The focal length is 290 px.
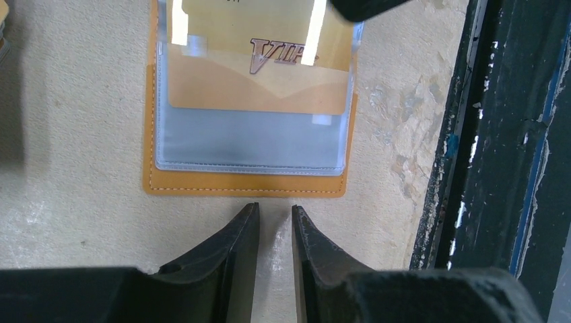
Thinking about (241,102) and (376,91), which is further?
(376,91)

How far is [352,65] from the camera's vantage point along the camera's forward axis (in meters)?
0.153

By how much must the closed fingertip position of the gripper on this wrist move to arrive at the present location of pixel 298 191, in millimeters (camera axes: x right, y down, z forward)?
(13, -10, 7)

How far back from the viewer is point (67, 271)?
0.109ft

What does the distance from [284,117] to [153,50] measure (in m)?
0.067

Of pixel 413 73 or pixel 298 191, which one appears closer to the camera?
pixel 298 191

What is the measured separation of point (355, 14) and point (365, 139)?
10.5cm

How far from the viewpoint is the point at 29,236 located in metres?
0.122

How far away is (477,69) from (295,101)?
0.137m

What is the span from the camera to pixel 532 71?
0.663 ft

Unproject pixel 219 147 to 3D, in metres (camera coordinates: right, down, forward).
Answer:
(-0.034, -0.008, 0.137)

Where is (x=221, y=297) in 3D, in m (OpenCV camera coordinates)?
(-0.015, 0.029, 0.062)

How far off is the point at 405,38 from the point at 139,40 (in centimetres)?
14.4

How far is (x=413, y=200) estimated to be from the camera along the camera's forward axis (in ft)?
0.609

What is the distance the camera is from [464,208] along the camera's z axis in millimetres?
196

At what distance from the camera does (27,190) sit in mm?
120

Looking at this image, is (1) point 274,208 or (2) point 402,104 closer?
(1) point 274,208

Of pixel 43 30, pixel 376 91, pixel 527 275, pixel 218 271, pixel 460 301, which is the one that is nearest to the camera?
pixel 460 301

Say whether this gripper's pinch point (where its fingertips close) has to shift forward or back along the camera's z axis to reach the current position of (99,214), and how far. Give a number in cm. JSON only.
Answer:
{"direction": "back", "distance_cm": 1.9}

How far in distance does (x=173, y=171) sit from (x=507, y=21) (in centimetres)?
23.0

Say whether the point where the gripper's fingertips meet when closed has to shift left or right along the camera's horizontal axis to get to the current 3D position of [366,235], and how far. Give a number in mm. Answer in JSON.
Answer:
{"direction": "right", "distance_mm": 55}

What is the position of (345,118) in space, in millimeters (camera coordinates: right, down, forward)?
(29, -24, 153)

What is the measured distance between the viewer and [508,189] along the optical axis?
0.673 feet

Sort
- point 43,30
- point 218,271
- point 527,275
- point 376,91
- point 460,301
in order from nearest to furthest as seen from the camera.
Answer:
point 460,301 < point 218,271 < point 43,30 < point 376,91 < point 527,275

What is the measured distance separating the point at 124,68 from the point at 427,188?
184 mm

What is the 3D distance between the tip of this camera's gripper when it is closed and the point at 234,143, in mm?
40

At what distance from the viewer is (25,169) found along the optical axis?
11.9 cm
